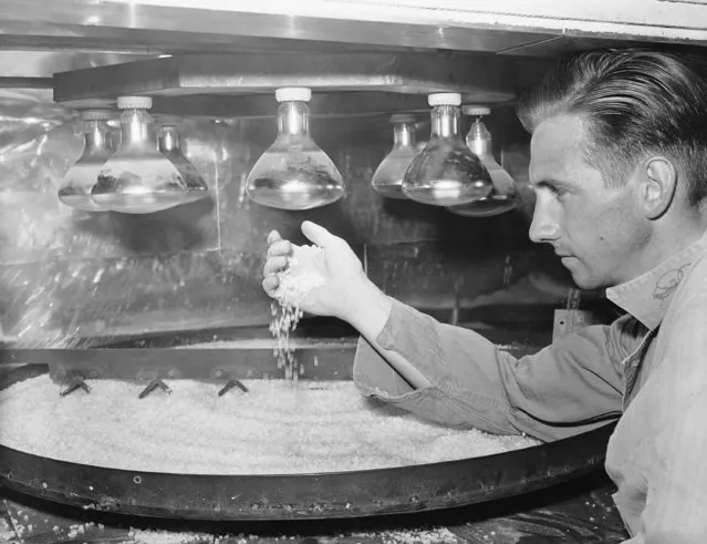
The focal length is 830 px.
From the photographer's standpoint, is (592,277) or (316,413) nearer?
(592,277)

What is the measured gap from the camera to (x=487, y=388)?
5.57ft

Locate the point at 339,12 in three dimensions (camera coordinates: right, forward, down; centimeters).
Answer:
(-2, 101, -32)

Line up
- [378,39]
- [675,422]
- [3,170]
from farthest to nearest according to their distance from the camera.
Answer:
1. [3,170]
2. [378,39]
3. [675,422]

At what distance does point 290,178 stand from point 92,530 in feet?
2.62

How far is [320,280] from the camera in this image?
1.63 metres

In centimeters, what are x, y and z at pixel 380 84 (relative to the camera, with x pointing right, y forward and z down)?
(5, 147, -33)

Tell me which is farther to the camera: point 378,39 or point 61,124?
point 61,124

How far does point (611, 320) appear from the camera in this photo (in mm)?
3053

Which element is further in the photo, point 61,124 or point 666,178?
point 61,124

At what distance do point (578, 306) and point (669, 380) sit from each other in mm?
2802

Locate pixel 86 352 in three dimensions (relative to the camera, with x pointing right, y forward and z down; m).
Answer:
(-0.72, 2.24, 0.22)

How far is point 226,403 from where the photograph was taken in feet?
7.02

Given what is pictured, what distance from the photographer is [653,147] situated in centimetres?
124

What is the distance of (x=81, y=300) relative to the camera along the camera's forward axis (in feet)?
9.45

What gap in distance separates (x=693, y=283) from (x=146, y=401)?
152cm

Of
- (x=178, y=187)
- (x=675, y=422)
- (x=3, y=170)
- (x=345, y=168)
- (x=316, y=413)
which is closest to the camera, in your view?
(x=675, y=422)

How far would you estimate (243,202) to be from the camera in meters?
3.14

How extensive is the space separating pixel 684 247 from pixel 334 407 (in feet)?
3.64

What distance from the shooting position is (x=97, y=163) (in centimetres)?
177

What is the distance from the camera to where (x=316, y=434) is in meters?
1.88

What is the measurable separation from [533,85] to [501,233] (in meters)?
2.42

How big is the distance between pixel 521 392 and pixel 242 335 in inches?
58.0
